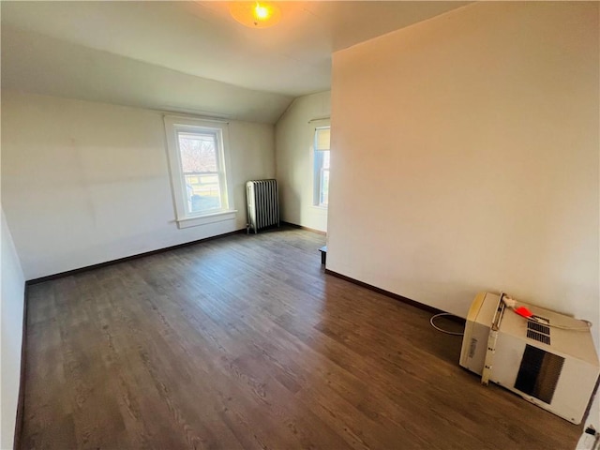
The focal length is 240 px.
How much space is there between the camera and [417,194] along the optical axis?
210 centimetres

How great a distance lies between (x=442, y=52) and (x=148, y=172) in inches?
142

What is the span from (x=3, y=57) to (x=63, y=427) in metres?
2.93

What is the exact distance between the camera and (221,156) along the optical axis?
422 cm

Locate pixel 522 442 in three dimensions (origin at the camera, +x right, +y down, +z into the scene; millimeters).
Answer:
(1100, 1072, 1194)

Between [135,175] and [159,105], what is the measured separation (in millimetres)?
1001

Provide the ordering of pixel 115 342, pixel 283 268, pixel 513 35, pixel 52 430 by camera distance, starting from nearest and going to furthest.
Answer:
pixel 52 430
pixel 513 35
pixel 115 342
pixel 283 268

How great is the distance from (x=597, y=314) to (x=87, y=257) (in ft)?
15.7

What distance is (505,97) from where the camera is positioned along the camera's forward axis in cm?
160

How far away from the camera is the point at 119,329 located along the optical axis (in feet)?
6.64

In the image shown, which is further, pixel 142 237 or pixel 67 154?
pixel 142 237

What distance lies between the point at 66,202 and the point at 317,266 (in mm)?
3104

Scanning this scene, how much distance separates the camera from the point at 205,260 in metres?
3.42

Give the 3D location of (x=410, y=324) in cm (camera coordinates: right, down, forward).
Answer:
(94, 85, 206)

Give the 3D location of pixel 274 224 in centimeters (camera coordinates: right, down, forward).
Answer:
(-53, -1, 500)

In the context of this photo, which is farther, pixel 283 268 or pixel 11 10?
pixel 283 268

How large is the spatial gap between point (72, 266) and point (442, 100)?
430 cm

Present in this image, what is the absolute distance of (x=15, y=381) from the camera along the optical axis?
139cm

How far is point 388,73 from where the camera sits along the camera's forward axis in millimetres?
2070

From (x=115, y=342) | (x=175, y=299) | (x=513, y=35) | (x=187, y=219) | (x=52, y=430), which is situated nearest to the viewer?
(x=52, y=430)

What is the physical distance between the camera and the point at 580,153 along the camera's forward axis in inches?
56.1

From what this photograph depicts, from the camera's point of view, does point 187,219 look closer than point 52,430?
No

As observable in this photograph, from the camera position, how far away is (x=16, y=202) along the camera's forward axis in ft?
8.35
